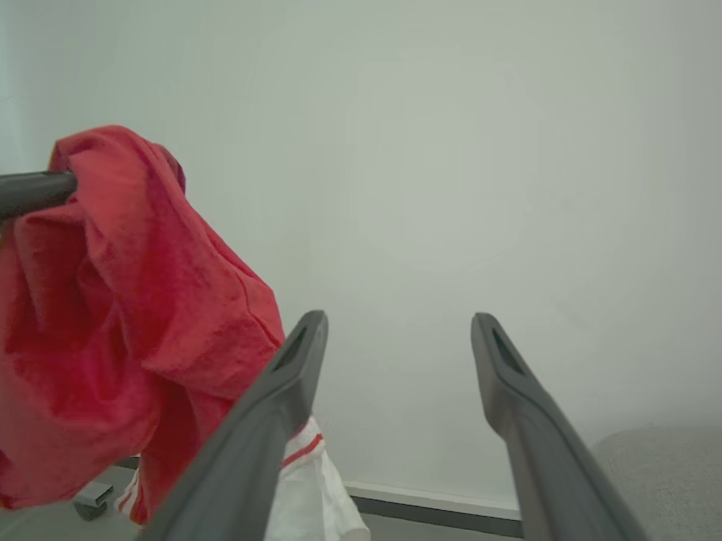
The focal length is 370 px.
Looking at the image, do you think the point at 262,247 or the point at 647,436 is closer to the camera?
the point at 647,436

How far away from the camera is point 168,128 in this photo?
0.676 meters

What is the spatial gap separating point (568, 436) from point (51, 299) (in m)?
0.217

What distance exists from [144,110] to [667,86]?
79.7cm

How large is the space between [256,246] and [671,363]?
0.683 metres

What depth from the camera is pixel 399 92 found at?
1.744 ft

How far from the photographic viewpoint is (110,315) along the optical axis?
191 millimetres

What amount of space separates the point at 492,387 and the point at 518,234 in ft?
1.577

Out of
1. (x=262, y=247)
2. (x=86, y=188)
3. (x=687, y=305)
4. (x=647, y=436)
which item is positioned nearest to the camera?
(x=86, y=188)

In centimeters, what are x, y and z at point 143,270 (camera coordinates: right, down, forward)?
(-10.3, 0.1, 18.4)

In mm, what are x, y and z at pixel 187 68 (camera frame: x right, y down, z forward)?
(-278, -324, 640)

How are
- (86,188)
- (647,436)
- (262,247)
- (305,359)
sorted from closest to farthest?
(305,359) → (86,188) → (647,436) → (262,247)

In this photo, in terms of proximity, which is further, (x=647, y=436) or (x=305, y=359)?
(x=647, y=436)

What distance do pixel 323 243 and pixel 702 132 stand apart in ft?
1.784

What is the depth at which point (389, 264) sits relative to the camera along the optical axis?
1.926ft

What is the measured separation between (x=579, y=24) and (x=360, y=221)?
387 mm

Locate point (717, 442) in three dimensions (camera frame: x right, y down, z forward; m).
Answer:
(0.372, 0.179, 0.317)

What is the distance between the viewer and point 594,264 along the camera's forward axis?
0.481 m

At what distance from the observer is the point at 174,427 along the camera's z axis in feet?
0.683

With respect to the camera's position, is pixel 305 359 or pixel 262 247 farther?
pixel 262 247

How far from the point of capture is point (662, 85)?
1.368ft

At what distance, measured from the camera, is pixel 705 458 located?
0.989 feet

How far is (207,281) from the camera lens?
0.190 m
